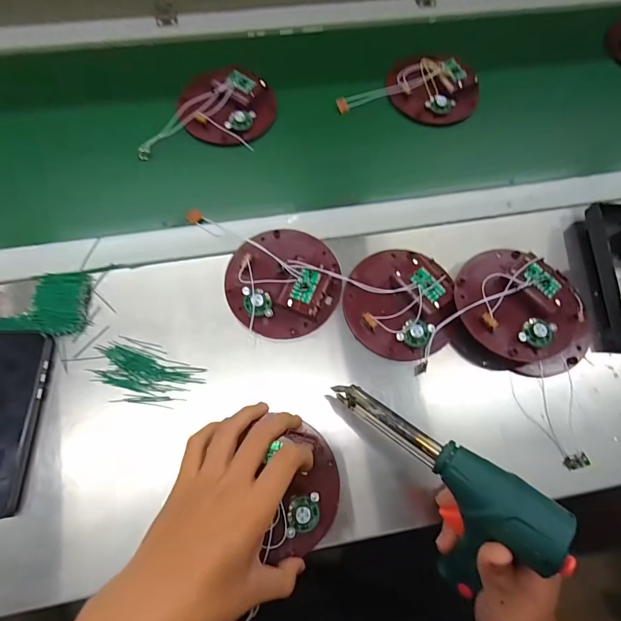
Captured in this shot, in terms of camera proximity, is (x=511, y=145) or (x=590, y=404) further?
(x=511, y=145)

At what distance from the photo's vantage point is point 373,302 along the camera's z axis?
395mm

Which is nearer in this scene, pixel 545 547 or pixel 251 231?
pixel 545 547

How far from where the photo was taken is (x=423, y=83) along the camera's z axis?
49.6 cm

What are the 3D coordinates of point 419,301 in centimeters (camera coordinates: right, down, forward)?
(11.2, -0.9, 38.8)

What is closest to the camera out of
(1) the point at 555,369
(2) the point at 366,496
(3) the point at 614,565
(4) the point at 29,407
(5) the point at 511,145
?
(4) the point at 29,407

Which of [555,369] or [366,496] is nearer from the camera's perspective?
[555,369]

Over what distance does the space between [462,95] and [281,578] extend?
57.7 centimetres

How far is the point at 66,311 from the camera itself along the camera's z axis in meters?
0.39

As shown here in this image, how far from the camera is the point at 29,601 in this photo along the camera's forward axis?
1.067 ft

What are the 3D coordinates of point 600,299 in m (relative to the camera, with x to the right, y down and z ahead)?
(0.320, -0.012, 0.418)

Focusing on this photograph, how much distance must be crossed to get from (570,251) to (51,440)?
1.997 ft

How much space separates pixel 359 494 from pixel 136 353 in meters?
0.52

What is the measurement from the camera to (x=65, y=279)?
405 mm

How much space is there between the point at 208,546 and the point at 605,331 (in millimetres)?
431

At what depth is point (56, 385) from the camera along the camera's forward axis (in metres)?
0.37

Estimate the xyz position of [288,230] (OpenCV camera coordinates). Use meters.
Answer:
(-0.025, -0.091, 0.432)

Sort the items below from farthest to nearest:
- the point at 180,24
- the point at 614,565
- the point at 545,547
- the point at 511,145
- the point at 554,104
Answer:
1. the point at 511,145
2. the point at 554,104
3. the point at 614,565
4. the point at 180,24
5. the point at 545,547

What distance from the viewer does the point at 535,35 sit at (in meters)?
0.92

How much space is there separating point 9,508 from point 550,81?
1325 millimetres

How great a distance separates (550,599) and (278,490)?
198 millimetres

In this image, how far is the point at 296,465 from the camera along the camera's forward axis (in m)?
0.29

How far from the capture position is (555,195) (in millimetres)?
467
